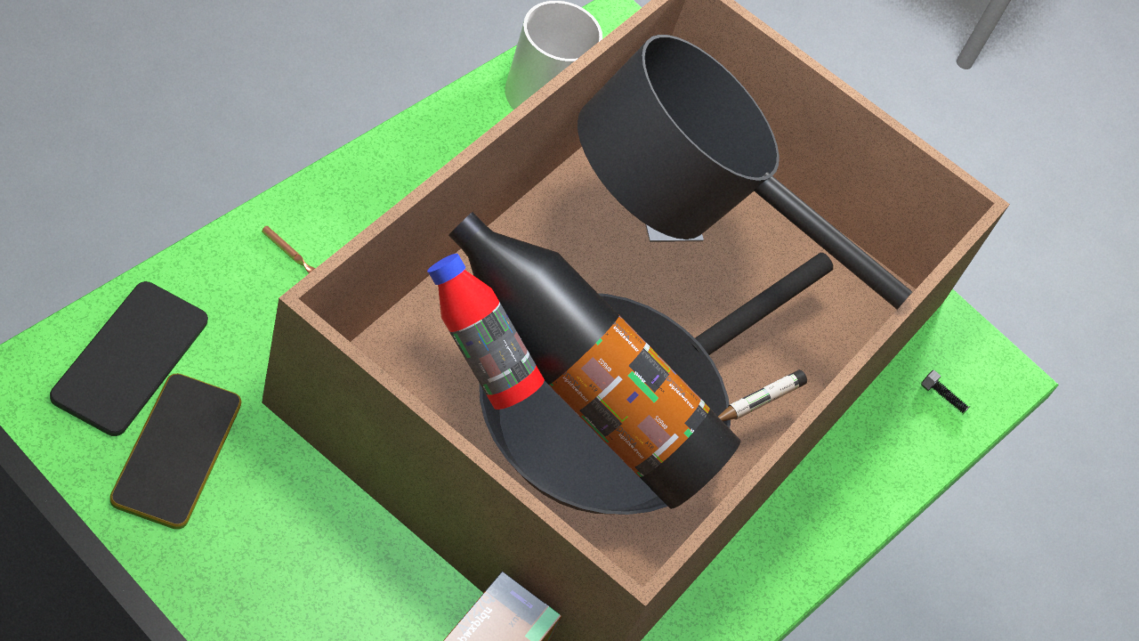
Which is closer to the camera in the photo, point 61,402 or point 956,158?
point 61,402

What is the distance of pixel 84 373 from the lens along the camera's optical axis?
1.665 metres

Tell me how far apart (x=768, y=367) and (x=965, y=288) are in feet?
3.576

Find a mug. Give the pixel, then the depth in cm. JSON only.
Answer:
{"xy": [555, 38], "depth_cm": 196.6}

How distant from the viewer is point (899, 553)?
255.6 cm

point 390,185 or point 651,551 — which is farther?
point 390,185

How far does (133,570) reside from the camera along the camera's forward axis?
1.580 m

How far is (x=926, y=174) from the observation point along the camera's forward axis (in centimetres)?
183.7

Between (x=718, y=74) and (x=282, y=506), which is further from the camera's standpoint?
(x=718, y=74)

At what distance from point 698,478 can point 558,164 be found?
1.461 feet

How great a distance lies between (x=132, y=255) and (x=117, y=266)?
26 mm

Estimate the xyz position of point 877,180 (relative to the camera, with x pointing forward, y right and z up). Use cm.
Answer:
(188.4, 31.2, 14.2)

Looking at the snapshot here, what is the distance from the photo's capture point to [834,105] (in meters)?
1.862

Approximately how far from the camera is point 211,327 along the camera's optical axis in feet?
5.680

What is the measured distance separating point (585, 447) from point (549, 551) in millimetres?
231

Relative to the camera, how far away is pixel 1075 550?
262.3cm

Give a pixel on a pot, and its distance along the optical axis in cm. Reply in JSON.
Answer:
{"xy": [681, 170], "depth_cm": 166.2}

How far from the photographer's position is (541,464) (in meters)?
1.719

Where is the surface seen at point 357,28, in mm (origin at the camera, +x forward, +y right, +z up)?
(2873, -327, 450)
